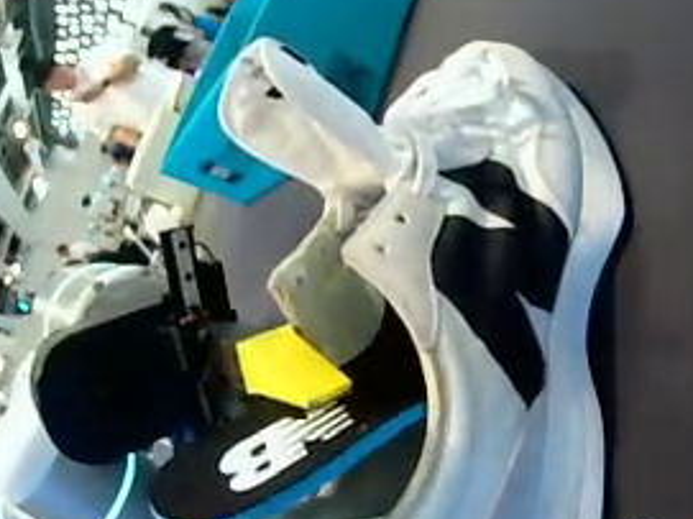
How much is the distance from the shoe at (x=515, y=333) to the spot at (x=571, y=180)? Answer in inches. Roughly 3 inches.
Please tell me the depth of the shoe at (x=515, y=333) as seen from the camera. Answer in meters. Roughly 0.18 meters.
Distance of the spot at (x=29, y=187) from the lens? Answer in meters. Roughly 7.09 meters.
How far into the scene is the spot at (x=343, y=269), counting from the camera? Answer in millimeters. Roughly 217 millimeters.
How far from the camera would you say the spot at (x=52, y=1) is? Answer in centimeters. Roughly 625 centimeters.
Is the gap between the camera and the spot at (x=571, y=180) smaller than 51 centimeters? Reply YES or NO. YES.
